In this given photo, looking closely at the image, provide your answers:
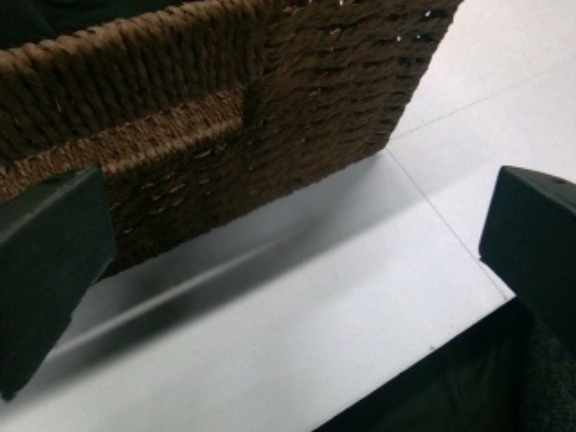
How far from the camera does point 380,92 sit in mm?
173

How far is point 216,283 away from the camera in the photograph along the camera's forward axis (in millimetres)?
182

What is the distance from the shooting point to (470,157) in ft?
0.789

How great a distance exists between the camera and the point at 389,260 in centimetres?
20.1

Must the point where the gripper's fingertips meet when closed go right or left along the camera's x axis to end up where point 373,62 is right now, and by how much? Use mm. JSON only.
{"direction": "right", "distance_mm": 34}

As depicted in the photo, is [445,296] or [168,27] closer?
[168,27]

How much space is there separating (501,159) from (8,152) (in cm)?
25.0

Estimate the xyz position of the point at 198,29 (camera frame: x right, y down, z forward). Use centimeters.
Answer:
(-2.1, -4.4, 9.2)

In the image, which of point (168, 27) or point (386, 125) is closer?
point (168, 27)

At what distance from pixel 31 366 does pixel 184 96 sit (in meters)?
0.074

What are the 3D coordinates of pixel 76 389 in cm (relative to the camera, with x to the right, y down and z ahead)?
(-8.6, 7.1, 15.4)

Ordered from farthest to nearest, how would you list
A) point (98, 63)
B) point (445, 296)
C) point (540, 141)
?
point (540, 141) > point (445, 296) > point (98, 63)

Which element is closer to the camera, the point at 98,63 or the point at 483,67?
the point at 98,63

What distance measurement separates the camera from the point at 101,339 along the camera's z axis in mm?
164

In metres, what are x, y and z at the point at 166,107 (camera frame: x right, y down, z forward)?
(-0.034, -0.030, 0.106)

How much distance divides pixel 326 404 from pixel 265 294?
0.054 meters

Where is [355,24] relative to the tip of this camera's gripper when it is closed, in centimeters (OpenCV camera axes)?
(2.2, -5.7, 1.8)

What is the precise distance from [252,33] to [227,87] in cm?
1.8

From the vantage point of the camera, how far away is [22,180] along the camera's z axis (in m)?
0.182

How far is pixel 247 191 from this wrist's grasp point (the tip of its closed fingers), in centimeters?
7.5

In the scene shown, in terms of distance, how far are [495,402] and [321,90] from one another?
21.5cm

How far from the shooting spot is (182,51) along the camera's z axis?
95 millimetres

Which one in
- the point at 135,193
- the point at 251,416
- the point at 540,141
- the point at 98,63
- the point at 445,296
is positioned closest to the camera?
the point at 98,63

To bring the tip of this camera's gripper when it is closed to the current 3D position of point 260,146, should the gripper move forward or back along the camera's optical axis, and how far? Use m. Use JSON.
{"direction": "forward", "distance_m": 0.046}

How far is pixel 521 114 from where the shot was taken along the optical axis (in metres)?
0.264

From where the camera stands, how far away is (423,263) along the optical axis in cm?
20.3

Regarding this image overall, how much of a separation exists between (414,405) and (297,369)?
10.3cm
